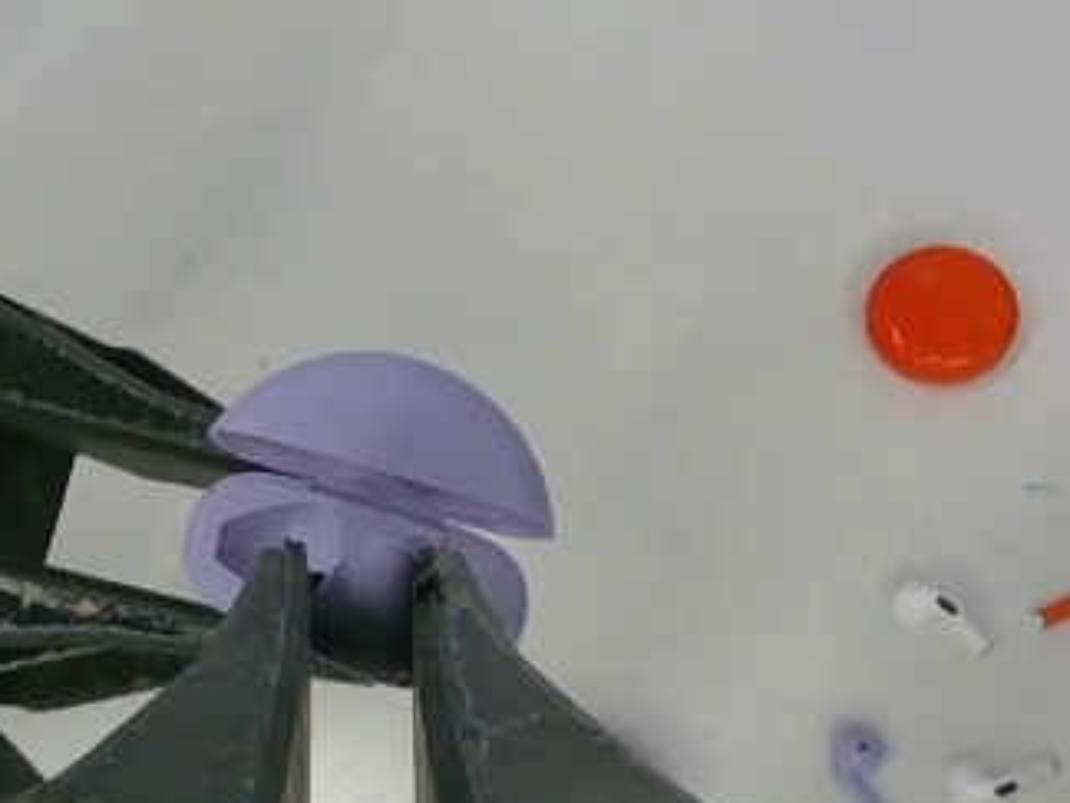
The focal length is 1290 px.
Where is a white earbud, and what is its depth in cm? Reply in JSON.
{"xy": [919, 606], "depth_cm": 42.1}
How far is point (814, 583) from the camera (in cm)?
43.9
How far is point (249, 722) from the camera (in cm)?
9.3
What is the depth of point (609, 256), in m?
0.488
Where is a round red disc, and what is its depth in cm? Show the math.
Pixel: (939, 315)
Edges: (866, 315), (1018, 315)
Size in pixels = 1018 - 866 = 152 px
Real size ~ 4.9 cm
Distance = focal length * real size / size in pixels = 1290 * 4.9 / 152 = 41.6 cm
